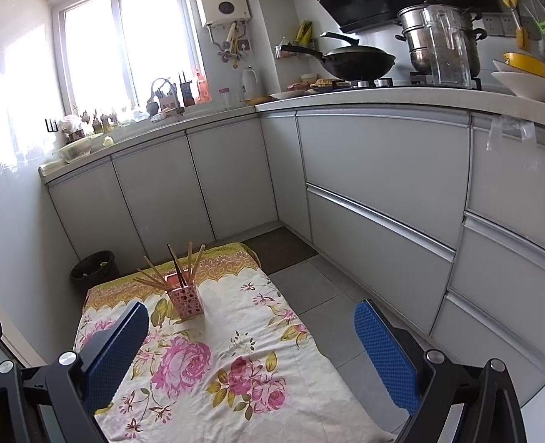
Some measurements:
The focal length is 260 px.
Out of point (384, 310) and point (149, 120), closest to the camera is point (384, 310).
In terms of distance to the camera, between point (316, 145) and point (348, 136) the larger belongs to point (316, 145).
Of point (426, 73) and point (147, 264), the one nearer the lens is point (426, 73).
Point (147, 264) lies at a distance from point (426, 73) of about 61.9 inches.
